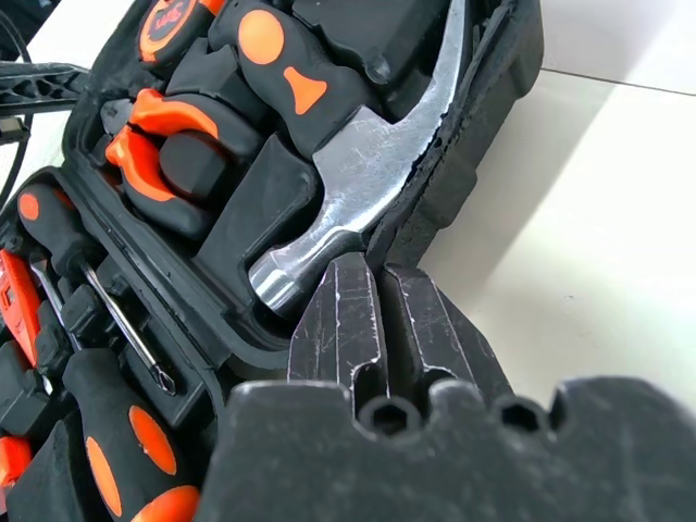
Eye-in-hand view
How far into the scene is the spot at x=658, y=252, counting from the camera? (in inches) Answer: ~4.2 inches
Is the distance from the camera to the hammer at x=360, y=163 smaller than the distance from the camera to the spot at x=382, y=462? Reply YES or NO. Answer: NO
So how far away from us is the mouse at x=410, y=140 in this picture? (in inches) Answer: I can't tell, because I don't see any mouse.
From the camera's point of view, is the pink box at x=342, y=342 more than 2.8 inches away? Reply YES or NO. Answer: I'd need a view that shows the pink box, and this one doesn't.
